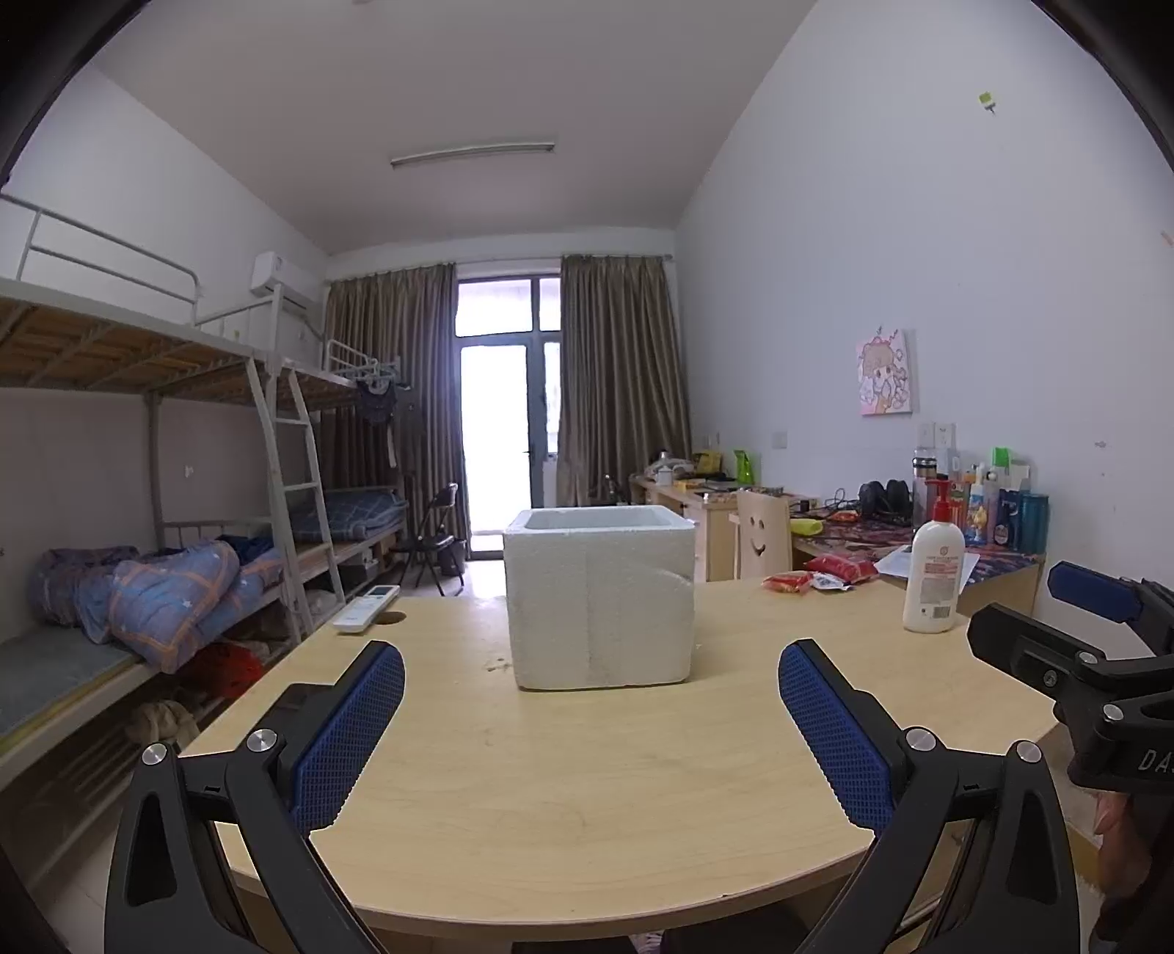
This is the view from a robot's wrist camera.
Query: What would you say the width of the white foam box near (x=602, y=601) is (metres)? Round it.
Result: Approx. 0.17 m
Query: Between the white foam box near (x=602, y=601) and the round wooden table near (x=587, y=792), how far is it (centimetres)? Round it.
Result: Approx. 18 cm
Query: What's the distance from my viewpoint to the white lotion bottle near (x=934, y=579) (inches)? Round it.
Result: Approx. 18 in
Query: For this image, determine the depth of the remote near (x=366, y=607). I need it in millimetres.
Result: Approx. 608 mm
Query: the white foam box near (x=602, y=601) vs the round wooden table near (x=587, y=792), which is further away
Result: The white foam box
